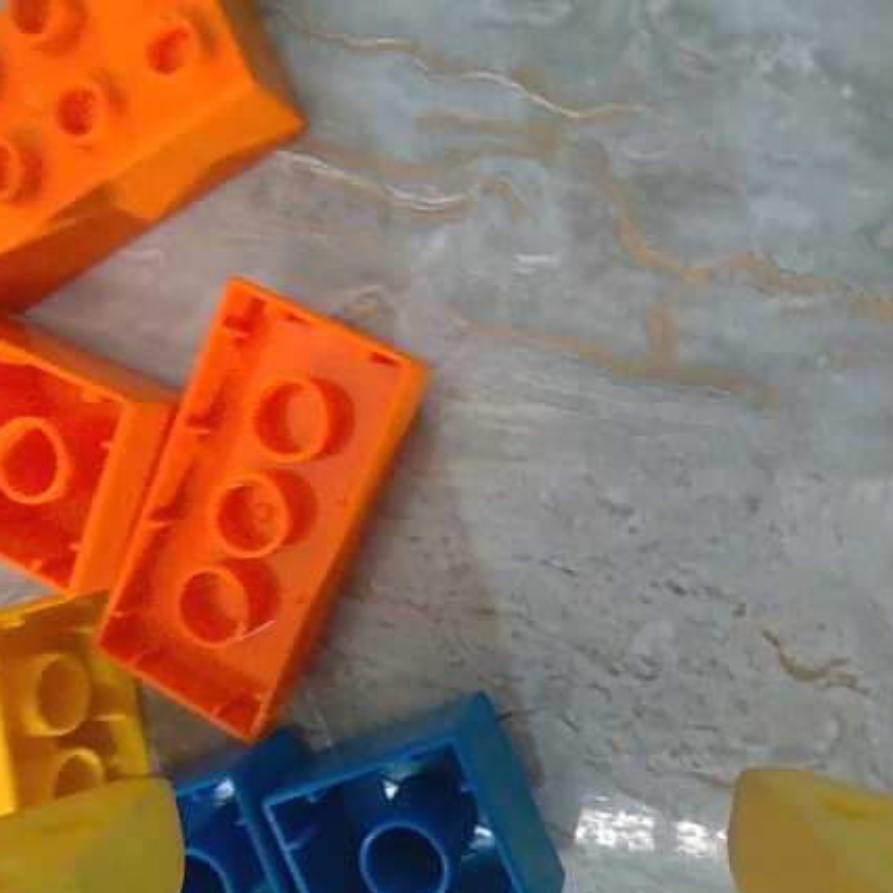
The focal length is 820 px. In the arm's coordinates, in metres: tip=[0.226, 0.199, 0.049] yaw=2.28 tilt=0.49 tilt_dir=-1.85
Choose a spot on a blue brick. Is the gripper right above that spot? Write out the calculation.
Blue brick: at (409, 829)
Spot straight below the gripper: (501, 748)
Gap right in the picture ≈ -0.015 m
Gap up in the picture ≈ -0.014 m
Picture right, in the arm's axes = (cos(yaw), sin(yaw)) = (cos(2.28), sin(2.28)) = (-0.651, 0.759)
Picture up, in the arm's axes = (-sin(yaw), cos(yaw)) = (-0.759, -0.651)
Move = gap right × picture right + gap up × picture up = -0.015 × (-0.651, 0.759) + (-0.014) × (-0.759, -0.651) = (0.020, -0.002) m
Target = tip + move = (0.226, 0.199) + (0.020, -0.002) = (0.246, 0.197) m
Length of the move = √(0.020² + (-0.002)²) = 0.02010 m
Lined up (within 0.02 m)? 0.02010 ≥ 0.02, so no
